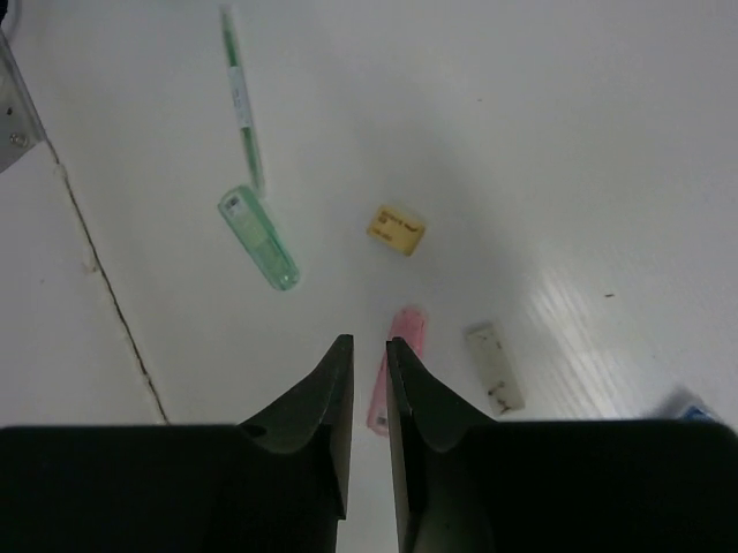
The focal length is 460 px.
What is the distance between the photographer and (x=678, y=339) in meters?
0.26

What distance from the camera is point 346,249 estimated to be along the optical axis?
31.9cm

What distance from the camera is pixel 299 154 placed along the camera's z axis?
32.9cm

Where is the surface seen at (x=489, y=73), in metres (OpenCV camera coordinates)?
(0.073, -0.136, 0.294)

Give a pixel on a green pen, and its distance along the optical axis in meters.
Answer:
(242,97), 0.341 meters

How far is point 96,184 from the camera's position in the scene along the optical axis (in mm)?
379

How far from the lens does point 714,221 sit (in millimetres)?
258

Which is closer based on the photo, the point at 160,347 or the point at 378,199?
the point at 378,199

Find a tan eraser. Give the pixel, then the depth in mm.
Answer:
(396,228), 299 mm

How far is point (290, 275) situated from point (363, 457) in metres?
0.14

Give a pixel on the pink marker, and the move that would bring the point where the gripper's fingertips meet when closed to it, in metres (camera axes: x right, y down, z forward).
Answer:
[406, 326], offset (0.022, 0.008, 0.152)

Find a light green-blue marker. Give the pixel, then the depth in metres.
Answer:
(260, 239), 0.328 metres

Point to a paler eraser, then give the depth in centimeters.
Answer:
(497, 369), 28.3 centimeters

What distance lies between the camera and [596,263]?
0.28m

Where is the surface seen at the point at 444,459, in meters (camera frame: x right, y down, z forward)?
(0.006, 0.016, 0.042)

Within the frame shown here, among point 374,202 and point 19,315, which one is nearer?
point 374,202

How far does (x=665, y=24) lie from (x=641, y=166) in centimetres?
8.5

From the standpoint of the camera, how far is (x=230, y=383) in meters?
0.34

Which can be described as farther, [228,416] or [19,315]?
[19,315]

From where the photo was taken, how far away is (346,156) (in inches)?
12.58

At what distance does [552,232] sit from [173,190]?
28.5 cm

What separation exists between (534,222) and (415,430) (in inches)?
9.34
